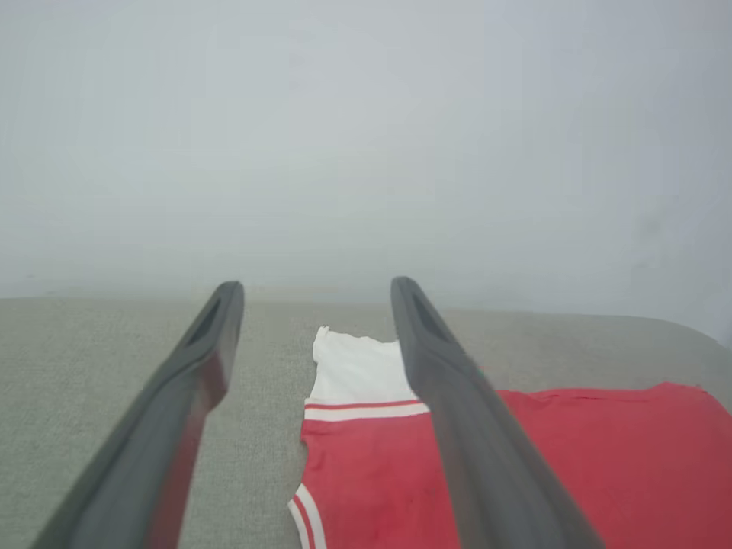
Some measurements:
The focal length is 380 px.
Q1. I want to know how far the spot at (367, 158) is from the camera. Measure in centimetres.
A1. 56.3 cm

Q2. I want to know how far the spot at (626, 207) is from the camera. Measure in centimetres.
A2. 72.0 cm

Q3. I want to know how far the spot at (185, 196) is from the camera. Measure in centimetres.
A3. 52.9 cm

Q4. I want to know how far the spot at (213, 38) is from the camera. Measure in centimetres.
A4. 44.7 cm

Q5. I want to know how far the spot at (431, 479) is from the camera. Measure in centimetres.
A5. 27.2 cm

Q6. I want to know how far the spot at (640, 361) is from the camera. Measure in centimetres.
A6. 48.6 cm

